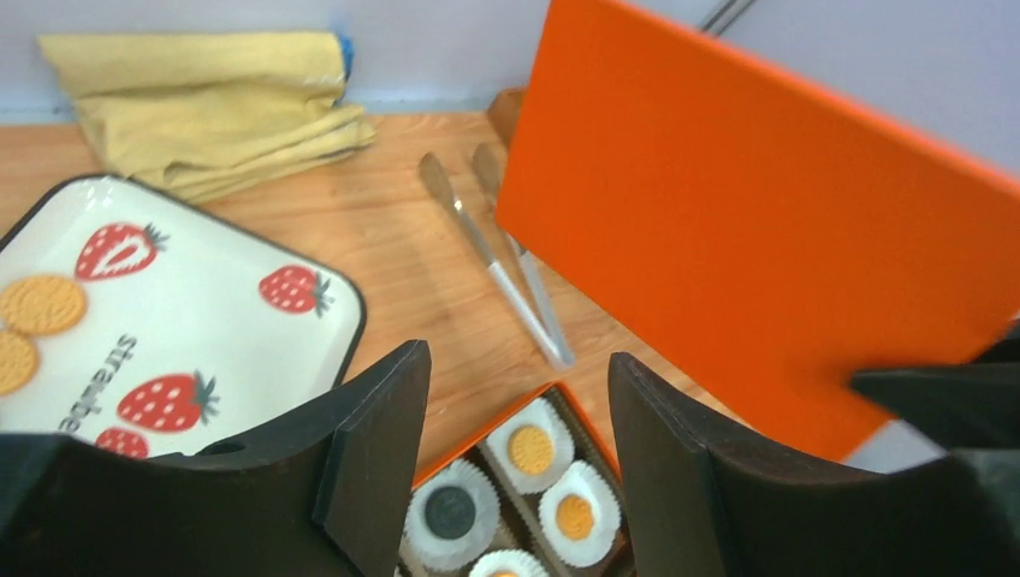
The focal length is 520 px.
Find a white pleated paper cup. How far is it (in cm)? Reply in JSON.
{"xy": [540, 417], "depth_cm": 54.3}
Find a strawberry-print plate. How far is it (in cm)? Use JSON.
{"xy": [214, 337], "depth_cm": 43.4}
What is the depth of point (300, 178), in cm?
53.2
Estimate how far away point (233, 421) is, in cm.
41.7
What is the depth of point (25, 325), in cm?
37.0
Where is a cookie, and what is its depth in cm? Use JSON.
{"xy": [43, 305], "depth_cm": 37.8}
